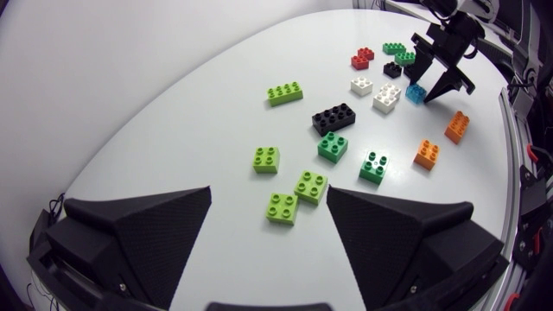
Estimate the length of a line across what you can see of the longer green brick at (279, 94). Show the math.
Physical span: about 6.4 cm
Edges: (267, 98), (301, 89)
Span in the image = sqrt((301 - 267)^2 + (98 - 89)^2) = 35 px
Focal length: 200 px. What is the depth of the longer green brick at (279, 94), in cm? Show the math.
Depth = focal length * physical span / span in the image = 200 * 6.4 / 35 = 36.6 cm
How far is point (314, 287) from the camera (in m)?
0.16
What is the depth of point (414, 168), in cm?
21.1
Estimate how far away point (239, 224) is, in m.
0.23
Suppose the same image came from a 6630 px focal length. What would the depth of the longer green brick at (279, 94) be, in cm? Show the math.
Depth = focal length * physical span / span in the image = 6630 * 6.4 / 35 = 1212.3 cm
